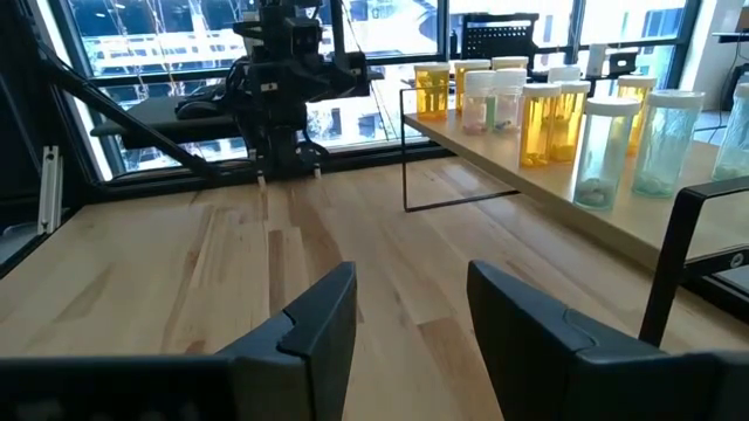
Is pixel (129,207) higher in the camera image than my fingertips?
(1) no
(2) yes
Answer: 2
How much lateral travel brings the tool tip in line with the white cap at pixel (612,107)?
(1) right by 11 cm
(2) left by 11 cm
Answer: 1
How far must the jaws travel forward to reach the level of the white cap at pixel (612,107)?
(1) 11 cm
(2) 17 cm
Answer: 1
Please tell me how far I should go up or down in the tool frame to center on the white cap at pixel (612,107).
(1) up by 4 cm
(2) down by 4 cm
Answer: 1
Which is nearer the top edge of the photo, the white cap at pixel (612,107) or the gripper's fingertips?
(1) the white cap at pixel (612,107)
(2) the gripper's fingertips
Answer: 1
